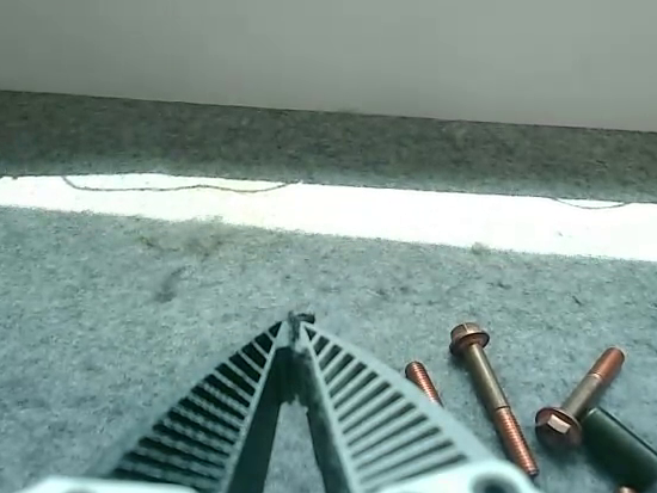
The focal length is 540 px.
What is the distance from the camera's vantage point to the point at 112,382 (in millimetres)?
251

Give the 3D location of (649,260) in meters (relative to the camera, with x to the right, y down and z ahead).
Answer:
(0.205, 0.009, 0.347)

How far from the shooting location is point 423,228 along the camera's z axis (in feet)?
1.167

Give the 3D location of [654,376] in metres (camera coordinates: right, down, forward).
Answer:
(0.166, 0.066, 0.277)

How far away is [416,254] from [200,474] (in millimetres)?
264

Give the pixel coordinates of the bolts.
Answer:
(490, 395)

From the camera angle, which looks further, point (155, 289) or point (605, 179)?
point (605, 179)

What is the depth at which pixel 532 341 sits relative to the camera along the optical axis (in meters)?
0.289

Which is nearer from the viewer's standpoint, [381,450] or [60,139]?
[381,450]

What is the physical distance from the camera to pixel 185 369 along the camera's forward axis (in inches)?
10.18

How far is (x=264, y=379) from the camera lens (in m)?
0.111

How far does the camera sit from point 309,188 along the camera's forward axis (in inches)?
15.00

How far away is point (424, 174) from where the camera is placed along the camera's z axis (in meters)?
0.404

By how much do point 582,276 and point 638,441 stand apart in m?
0.122

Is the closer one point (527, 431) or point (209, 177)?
point (527, 431)

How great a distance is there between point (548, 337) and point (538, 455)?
7.3cm

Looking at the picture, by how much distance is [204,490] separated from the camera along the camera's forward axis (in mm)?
80

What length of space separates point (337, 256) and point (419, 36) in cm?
21.1
